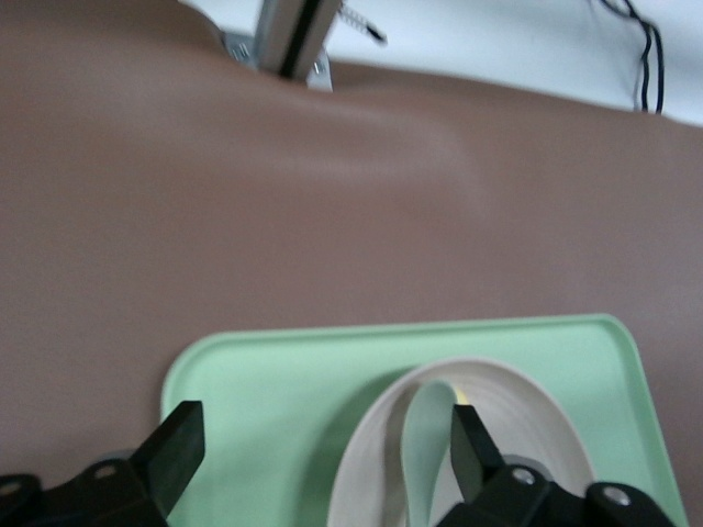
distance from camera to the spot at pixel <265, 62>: 30.4 cm.
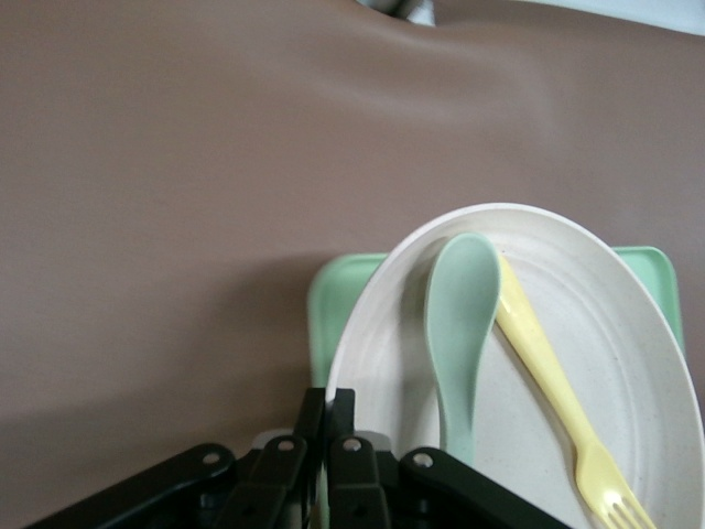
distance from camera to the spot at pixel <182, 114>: 27.1 cm.
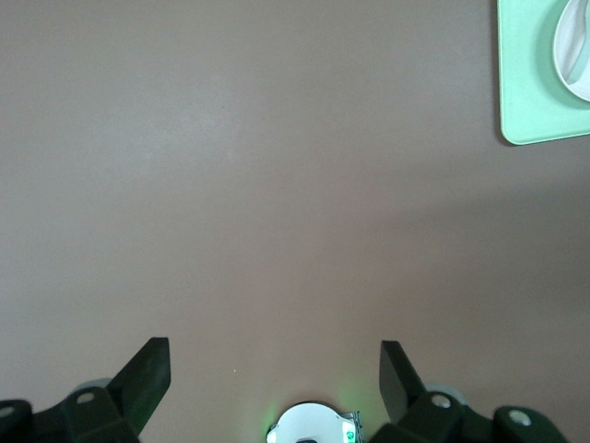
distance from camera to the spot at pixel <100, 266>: 68.5 cm.
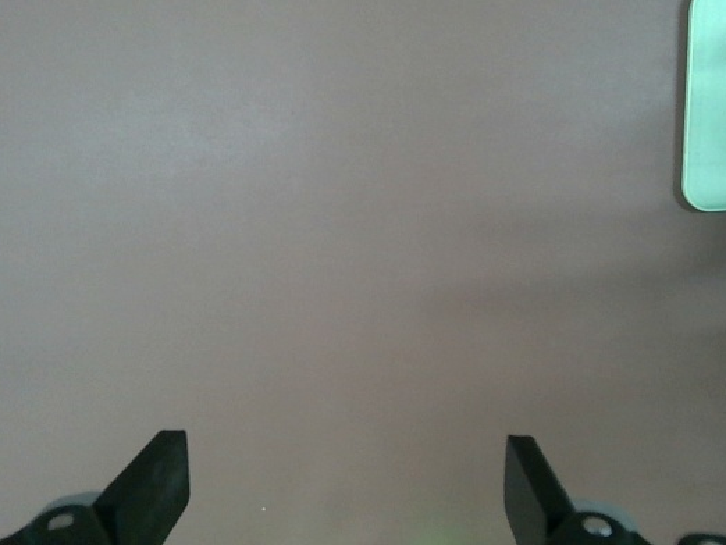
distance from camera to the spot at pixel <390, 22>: 60.8 cm.
